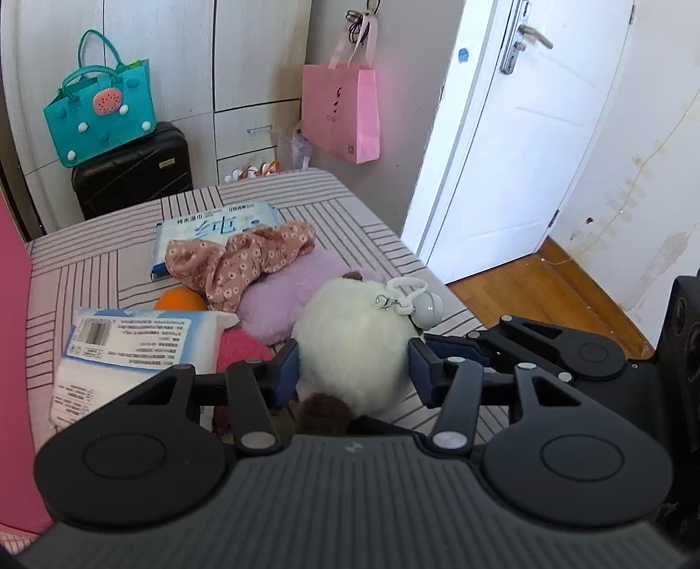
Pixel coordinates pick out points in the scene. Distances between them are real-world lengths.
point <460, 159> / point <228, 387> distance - 33 inches
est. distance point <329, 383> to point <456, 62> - 28 inches
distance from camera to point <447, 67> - 23 inches
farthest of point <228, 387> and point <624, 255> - Point <624, 255>
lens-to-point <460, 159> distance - 31 inches
